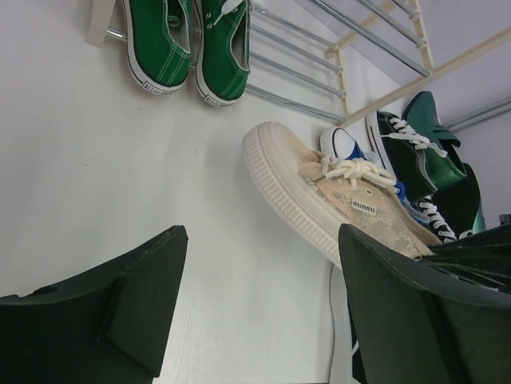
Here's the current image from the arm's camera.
how far left-right is the green sneaker at (222, 71) relative to the hand
Use m. Answer: The lateral move that lines the hand up with the green sneaker at (222, 71) is 0.049m to the left.
Give the distance from the end effector fingertips to the beige sneaker at (320, 192). Use m. Answer: The distance from the fingertips to the beige sneaker at (320, 192) is 0.163m.
I need to center on the metal rail at (373, 38). Shift left or right? Answer: Aligning the TCP with the metal rail at (373, 38) requires a shift to the right.
How much more must the gripper move forward for its fingers to be level with the green sneaker at (222, 71)? Use m. Answer: Along the gripper's pointing direction, the green sneaker at (222, 71) lies ahead of the fingertips by 0.273m.
Quick check: fingertips to the metal rail at (373, 38), along the approach axis, how far? Use m. Answer: The approach depth from the fingertips to the metal rail at (373, 38) is about 0.328m.
